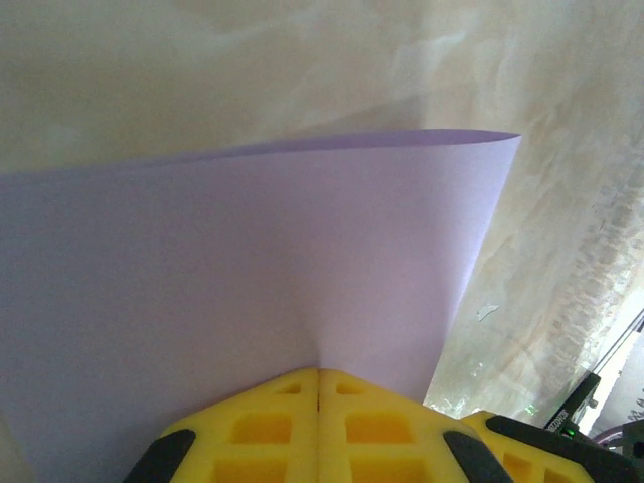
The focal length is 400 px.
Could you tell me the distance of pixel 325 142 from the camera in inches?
2.70

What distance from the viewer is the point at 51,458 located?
2.37 inches

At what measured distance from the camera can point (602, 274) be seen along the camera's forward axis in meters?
0.257

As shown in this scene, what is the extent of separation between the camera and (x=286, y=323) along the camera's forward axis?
81mm

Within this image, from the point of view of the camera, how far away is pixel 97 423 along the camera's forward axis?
0.205ft

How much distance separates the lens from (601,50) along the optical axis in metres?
0.125

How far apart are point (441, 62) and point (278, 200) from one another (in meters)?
0.045

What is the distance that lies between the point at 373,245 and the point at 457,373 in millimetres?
95

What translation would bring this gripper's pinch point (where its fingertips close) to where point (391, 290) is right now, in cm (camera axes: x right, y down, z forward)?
(1.9, -2.3, 0.7)

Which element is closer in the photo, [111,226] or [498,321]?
[111,226]

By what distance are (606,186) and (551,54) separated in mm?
113

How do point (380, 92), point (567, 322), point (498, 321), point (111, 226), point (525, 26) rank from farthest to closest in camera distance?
1. point (567, 322)
2. point (498, 321)
3. point (525, 26)
4. point (380, 92)
5. point (111, 226)

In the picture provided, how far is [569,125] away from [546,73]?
1.27 inches

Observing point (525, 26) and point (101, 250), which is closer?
point (101, 250)

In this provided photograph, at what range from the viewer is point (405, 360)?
4.75 inches

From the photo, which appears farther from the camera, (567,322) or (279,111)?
(567,322)

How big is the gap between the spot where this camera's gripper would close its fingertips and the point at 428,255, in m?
0.044

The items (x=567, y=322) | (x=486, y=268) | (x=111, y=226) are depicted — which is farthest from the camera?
(x=567, y=322)

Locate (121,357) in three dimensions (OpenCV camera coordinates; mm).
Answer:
(-30, 17, 60)

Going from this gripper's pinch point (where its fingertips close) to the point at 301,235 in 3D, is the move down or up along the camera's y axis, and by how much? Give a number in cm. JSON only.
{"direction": "up", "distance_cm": 3.6}

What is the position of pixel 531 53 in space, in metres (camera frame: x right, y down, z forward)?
(0.055, -0.049, 0.100)

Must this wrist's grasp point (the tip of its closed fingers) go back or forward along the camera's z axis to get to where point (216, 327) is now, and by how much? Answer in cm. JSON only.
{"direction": "back", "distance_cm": 2.4}

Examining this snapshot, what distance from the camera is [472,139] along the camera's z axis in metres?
0.096

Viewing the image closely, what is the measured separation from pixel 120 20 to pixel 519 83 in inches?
3.80

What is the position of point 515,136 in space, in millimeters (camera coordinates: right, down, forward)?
(56, -30, 110)

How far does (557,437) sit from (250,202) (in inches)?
4.67

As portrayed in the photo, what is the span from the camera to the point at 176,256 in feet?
0.194
